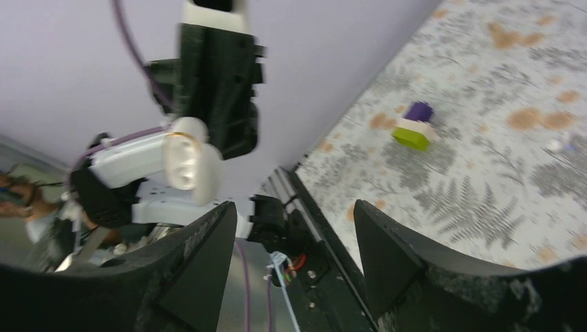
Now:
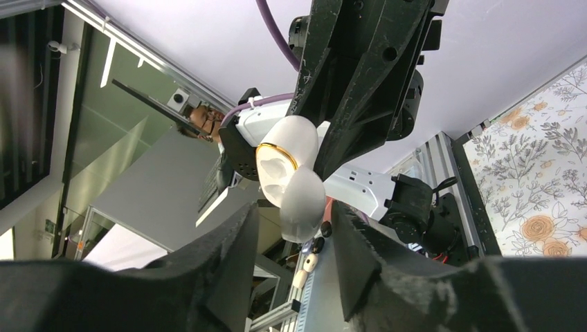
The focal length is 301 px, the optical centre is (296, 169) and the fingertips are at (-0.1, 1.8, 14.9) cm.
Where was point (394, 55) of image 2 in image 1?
[240, 80]
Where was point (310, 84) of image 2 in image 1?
[189, 101]
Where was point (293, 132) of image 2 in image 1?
[192, 124]
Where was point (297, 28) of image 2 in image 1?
[155, 68]
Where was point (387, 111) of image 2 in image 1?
[241, 119]
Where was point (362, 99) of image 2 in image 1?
[226, 108]
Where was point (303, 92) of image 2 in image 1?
[185, 107]
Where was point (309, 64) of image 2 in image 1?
[186, 88]
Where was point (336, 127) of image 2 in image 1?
[214, 126]
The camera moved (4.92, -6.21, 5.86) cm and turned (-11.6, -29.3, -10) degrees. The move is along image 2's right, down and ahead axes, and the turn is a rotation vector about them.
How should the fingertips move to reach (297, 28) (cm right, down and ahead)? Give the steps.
Same point in image 1: (155, 68)
Lens distortion: small
With the camera's turn undone = (155, 68) rotated by (11.6, 29.3, 10) degrees = (338, -5)
Disparity in x = 338 − 297 = 41 px
Pixels from centre = 338 − 296 = 42 px
Depth = (focal length × move right − pixels from centre × move ahead) ÷ disparity = (301 × 4.92 − 42 × 5.86) ÷ 41 = (1480.92 − 246.12) ÷ 41 = 1234.8 ÷ 41 = 30.1 cm
Right of the camera = (x − centre x) × depth ÷ focal length = (297 − 296) × 30.1 ÷ 301 = 0.1 cm
Down from the camera = (y − centre y) × depth ÷ focal length = (28 − 169) × 30.1 ÷ 301 = -14.1 cm
From the fingertips = (right, down, depth) − fingertips = (0.1, -14.1, 30.1) − (-0.1, 1.8, 14.9) = (0.2, -15.9, 15.2) cm
Between the fingers? no
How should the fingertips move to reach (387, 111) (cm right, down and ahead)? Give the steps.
Same point in image 1: (241, 119)
Lens distortion: small
With the camera's turn undone = (241, 119) rotated by (11.6, 29.3, 10) degrees = (417, 53)
Disparity in y = 53 − 111 = -58 px
Pixels from centre = 53 − 169 = -116 px
Depth = (focal length × move down − pixels from centre × move ahead) ÷ disparity = (301 × (-6.21) − (-116) × 5.86) ÷ (-58) = (-1869.21 − (-679.76)) ÷ (-58) = -1189.45 ÷ (-58) = 20.5 cm
Right of the camera = (x − centre x) × depth ÷ focal length = (387 − 296) × 20.5 ÷ 301 = 6.2 cm
Down from the camera = (y − centre y) × depth ÷ focal length = (111 − 169) × 20.5 ÷ 301 = -4.0 cm
From the fingertips = (right, down, depth) − fingertips = (6.2, -4.0, 20.5) − (-0.1, 1.8, 14.9) = (6.3, -5.8, 5.6) cm
Between the fingers? no
